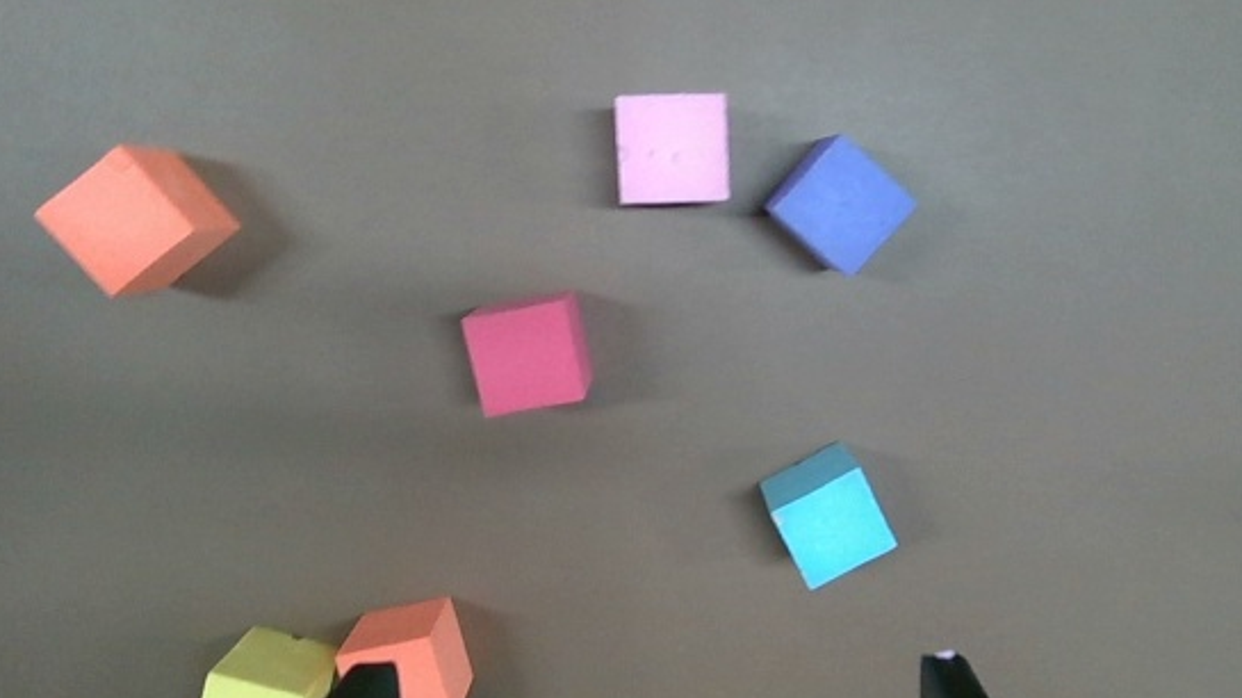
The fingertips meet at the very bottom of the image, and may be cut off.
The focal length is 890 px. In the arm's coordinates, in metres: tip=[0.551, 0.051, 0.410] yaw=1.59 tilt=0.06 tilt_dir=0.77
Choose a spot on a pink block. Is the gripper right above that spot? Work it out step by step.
Pink block: at (673, 140)
Going straight down, the gripper lands at: (673, 341)
Error right in the image: about 0.003 m
Error up in the image: about 0.123 m
Image right, in the arm's axes = (cos(yaw), sin(yaw)) = (cos(1.59), sin(1.59)) = (-0.019, 1.000)
Image up, in the arm's axes = (-sin(yaw), cos(yaw)) = (-1.000, -0.019)
Move = error right * image right + error up * image up = 0.003 * (-0.019, 1.000) + 0.123 * (-1.000, -0.019) = (-0.123, 0.001) m
Target = tip + move = (0.551, 0.051) + (-0.123, 0.001) = (0.428, 0.052) m
Length of the move = sqrt((-0.123)^2 + 0.001^2) = 0.123 m
Lined up (within 0.02 m)? 0.123 >= 0.02, so no
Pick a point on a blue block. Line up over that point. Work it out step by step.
Blue block: at (839, 201)
Going straight down, the gripper lands at: (673, 341)
Error right in the image: about 0.098 m
Error up in the image: about 0.087 m
Image right, in the arm's axes = (cos(yaw), sin(yaw)) = (cos(1.59), sin(1.59)) = (-0.019, 1.000)
Image up, in the arm's axes = (-sin(yaw), cos(yaw)) = (-1.000, -0.019)
Move = error right * image right + error up * image up = 0.098 * (-0.019, 1.000) + 0.087 * (-1.000, -0.019) = (-0.089, 0.096) m
Target = tip + move = (0.551, 0.051) + (-0.089, 0.096) = (0.462, 0.147) m
Length of the move = sqrt((-0.089)^2 + 0.096^2) = 0.131 m
Already lined up (within 0.02 m)? 0.131 >= 0.02, so no
